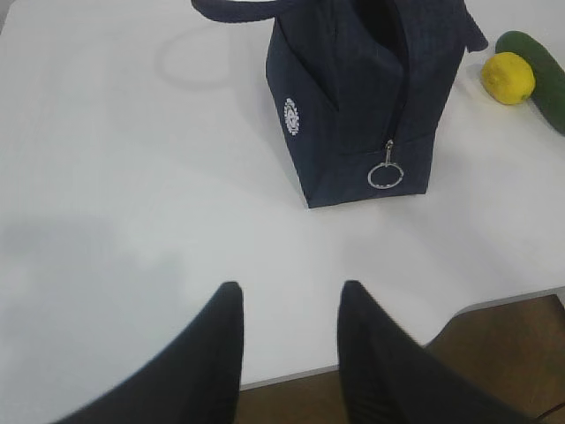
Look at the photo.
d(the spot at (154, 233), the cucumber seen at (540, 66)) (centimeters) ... 47.5
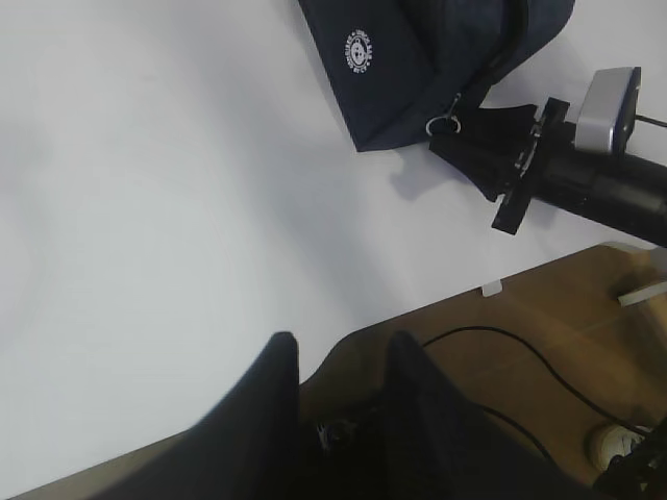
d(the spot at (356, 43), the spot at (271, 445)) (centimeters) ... 42.4
